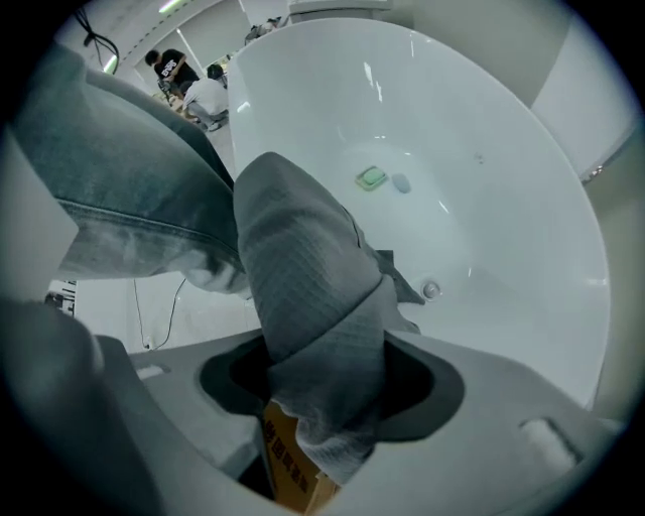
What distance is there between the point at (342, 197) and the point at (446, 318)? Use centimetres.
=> 58.2
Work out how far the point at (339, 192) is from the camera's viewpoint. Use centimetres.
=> 56.2
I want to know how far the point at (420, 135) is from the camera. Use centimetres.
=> 45.1
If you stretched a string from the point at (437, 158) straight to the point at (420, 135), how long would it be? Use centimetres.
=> 12.1
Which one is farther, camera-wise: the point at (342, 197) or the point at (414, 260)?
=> point at (342, 197)
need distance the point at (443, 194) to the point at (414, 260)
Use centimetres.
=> 28.4
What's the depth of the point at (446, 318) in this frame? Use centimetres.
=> 41.9
